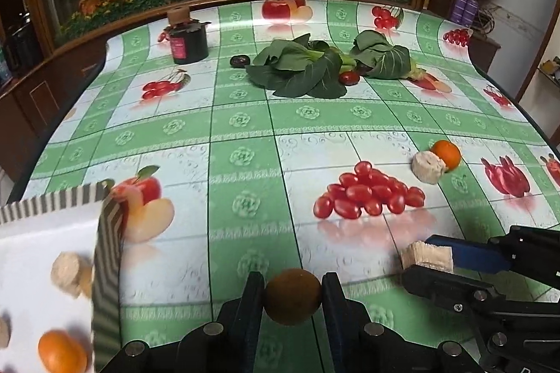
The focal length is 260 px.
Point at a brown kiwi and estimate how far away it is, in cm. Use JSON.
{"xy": [293, 297], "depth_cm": 10.7}
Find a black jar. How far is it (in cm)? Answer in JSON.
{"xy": [189, 43], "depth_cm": 29.4}
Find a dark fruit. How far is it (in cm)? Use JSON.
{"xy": [238, 61], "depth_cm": 29.7}
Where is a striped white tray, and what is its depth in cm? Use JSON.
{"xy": [106, 238], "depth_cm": 13.7}
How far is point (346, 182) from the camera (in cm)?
20.3
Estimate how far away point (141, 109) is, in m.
0.254
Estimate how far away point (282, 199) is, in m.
0.191
